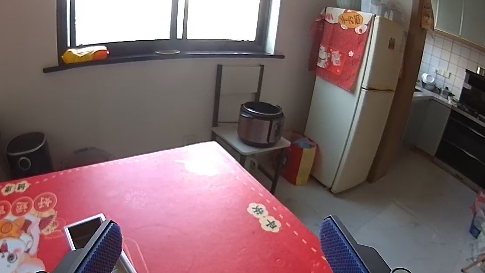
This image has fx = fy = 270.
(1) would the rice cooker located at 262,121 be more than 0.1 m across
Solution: Yes
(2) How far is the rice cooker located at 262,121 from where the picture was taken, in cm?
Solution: 149.8 cm
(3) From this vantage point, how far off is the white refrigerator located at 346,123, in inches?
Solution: 67.1 in
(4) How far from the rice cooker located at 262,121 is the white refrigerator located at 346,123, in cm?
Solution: 67.7 cm
